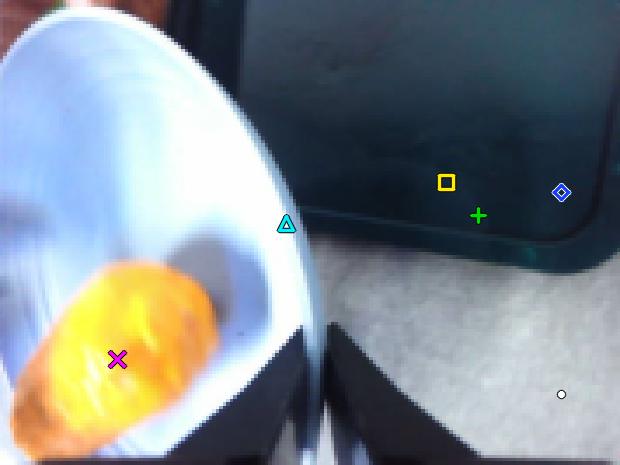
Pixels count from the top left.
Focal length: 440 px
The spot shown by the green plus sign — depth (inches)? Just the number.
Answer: 7.1
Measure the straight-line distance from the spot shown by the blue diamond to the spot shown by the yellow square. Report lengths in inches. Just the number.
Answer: 1.7
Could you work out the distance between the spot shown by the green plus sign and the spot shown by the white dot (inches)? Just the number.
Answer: 2.9
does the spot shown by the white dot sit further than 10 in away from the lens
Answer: No.
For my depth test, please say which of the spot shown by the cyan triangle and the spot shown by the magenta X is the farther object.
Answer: spot shown by the magenta X
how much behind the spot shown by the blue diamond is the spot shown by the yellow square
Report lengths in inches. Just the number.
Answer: 1.0
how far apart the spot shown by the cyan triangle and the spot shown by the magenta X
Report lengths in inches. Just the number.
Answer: 4.0
